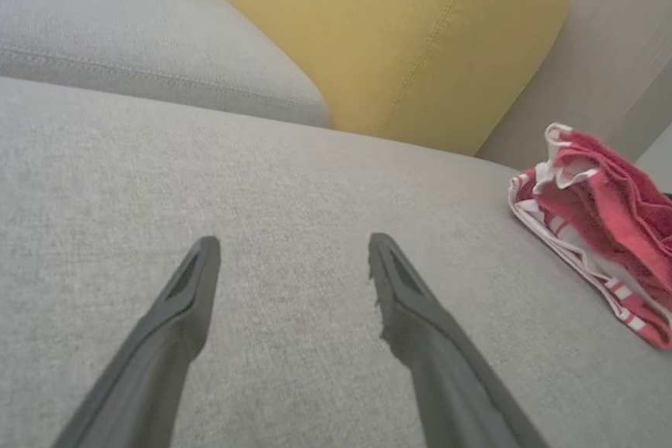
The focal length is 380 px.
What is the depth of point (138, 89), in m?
0.431
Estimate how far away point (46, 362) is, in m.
0.108
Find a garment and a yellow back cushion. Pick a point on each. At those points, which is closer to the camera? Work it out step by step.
Garment: pixel (616, 229), depth ≈ 25.7 cm
Yellow back cushion: pixel (376, 21), depth ≈ 58.9 cm
Compare the depths: 25.7 < 58.9
Answer: garment
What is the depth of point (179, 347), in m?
0.076
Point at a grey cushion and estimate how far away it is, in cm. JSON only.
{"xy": [90, 35], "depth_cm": 41.2}
